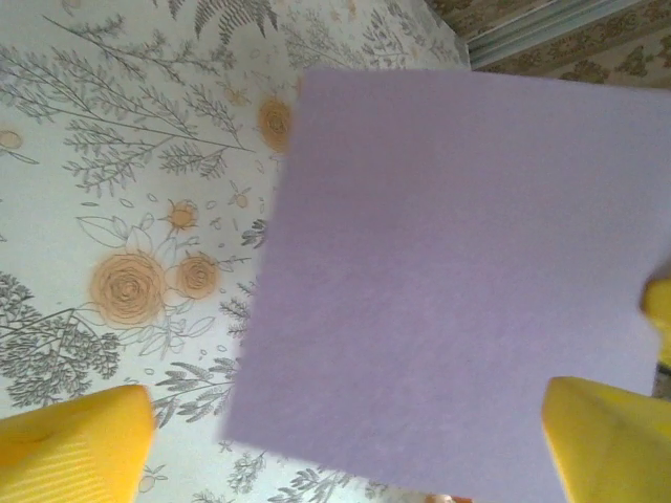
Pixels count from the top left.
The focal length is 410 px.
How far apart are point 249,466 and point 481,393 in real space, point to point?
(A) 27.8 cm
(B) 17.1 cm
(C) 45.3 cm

B

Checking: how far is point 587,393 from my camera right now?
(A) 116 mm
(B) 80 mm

B

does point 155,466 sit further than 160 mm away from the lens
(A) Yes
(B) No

A

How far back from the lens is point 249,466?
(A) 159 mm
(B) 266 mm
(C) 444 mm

B

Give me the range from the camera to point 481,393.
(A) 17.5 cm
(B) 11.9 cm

A

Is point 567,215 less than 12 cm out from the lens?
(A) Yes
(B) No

B

